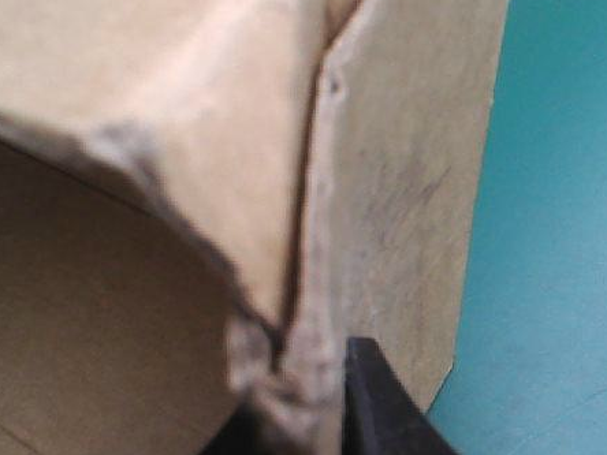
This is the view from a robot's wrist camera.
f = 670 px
measured depth of the spot at pixel (x=272, y=332) (cm): 8.5
the spot at pixel (x=555, y=417) observed depth (cm): 22.9
camera depth of the spot at pixel (x=528, y=34) (cm): 31.7
